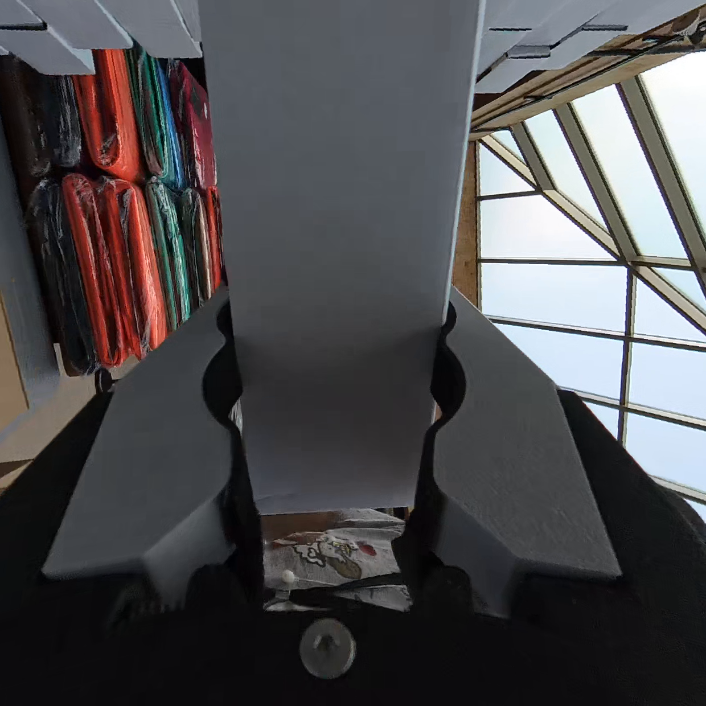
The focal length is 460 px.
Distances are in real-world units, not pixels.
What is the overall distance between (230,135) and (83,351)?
91.2 cm

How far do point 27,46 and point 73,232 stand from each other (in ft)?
1.623

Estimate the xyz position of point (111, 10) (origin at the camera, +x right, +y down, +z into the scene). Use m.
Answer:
(-0.187, -0.264, 0.334)

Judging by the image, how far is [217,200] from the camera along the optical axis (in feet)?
4.402

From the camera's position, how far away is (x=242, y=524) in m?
0.079

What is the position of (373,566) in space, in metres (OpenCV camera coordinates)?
(0.029, 0.323, 0.719)

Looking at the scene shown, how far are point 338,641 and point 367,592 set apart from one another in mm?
682

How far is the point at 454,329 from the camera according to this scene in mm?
109

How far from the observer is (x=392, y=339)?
11.1cm

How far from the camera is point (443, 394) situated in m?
0.106

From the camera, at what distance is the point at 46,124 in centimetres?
74.8

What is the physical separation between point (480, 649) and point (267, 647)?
0.92 inches

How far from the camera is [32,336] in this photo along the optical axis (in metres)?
0.806

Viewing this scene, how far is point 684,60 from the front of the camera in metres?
3.250

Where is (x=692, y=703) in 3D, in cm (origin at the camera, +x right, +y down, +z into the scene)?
(3.6, 3.7, 5.2)

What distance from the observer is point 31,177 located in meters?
0.777
